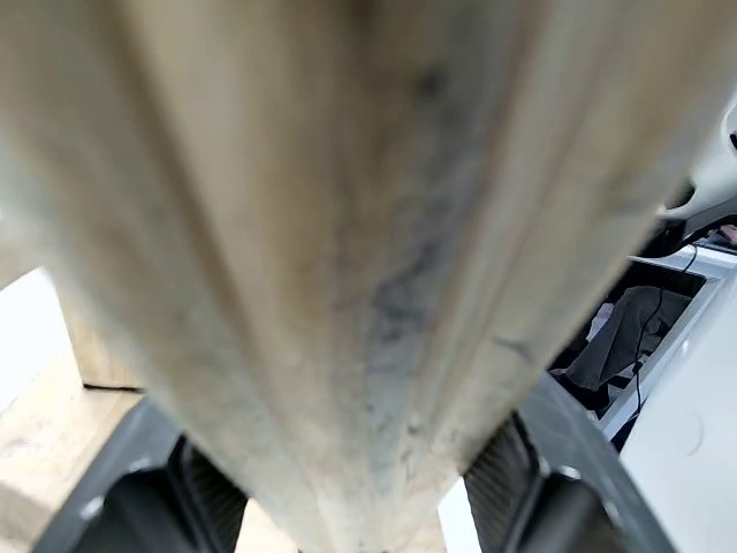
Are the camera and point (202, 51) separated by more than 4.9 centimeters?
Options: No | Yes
No
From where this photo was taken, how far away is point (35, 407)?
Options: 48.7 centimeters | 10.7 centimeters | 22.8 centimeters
22.8 centimeters
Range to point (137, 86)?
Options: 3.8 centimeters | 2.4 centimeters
3.8 centimeters
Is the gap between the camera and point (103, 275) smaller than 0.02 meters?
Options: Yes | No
No
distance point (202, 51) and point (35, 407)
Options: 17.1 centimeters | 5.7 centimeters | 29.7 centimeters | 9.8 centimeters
29.7 centimeters
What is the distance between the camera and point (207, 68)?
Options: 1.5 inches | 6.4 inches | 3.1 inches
1.5 inches
